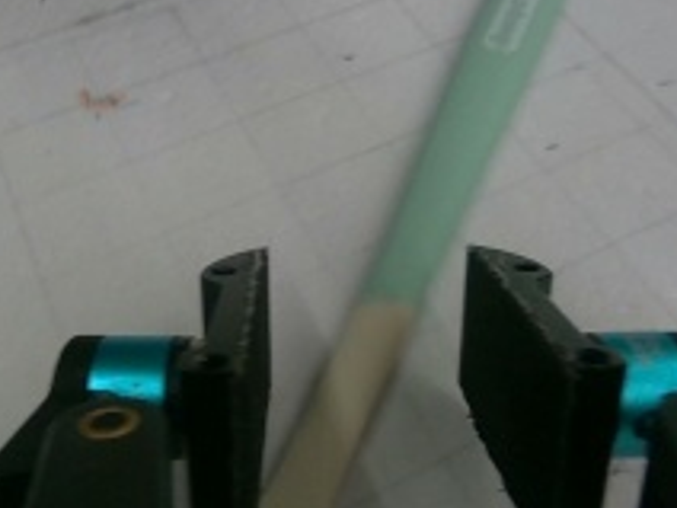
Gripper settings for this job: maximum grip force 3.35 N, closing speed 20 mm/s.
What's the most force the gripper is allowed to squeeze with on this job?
The maximum grip force is 3.35 N.
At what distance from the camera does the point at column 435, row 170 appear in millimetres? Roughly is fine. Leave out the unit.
136
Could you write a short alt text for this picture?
Two black gripper jaws stand open on either side of a long green and beige object on a pale surface marked with lines.
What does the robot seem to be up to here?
It seems to be lining up its open gripper to pick up the long object between its jaws, though it could also have just let go of it.
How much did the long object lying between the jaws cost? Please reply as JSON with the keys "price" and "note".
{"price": null, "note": "The photo doesn't show what it cost, so I can't tell."}
